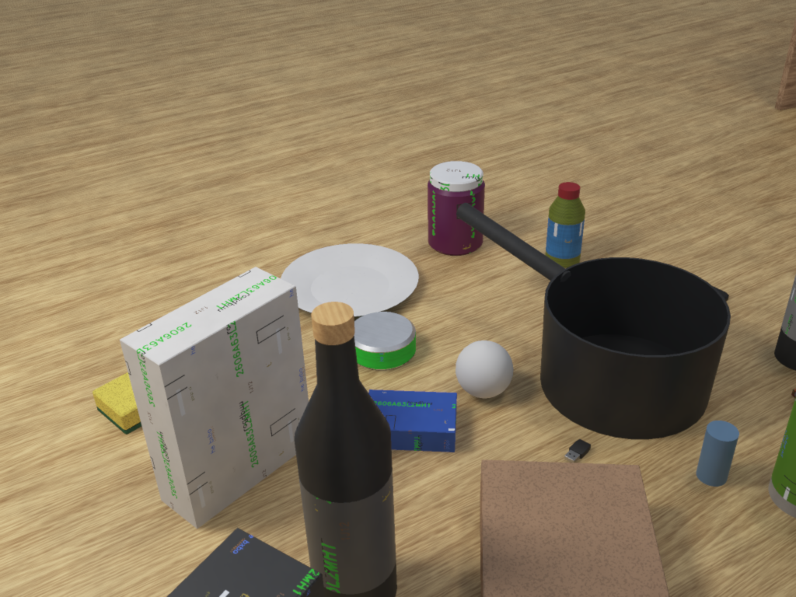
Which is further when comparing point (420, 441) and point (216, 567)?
point (420, 441)

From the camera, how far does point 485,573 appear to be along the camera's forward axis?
69.2 centimetres

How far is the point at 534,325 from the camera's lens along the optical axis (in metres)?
1.088

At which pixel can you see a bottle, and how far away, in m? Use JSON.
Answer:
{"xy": [346, 469], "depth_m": 0.619}

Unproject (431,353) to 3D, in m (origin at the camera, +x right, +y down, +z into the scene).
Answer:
(0.043, 0.069, 1.043)

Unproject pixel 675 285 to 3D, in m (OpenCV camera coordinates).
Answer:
(0.331, -0.015, 0.990)

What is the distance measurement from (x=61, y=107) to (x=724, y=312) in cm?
149.6

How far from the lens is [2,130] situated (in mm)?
1722

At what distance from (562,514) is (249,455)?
0.314m

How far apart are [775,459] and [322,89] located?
1325mm

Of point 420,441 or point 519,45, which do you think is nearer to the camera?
point 420,441

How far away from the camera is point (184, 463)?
0.767 m

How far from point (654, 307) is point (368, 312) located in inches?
14.25

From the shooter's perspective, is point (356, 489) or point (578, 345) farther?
point (578, 345)

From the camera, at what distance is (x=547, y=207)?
4.483 ft

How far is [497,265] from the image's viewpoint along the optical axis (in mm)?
1217

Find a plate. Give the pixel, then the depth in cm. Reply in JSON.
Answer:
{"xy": [352, 277], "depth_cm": 119.1}

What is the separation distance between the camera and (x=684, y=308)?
99.2cm

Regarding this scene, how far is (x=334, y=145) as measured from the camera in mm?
1608
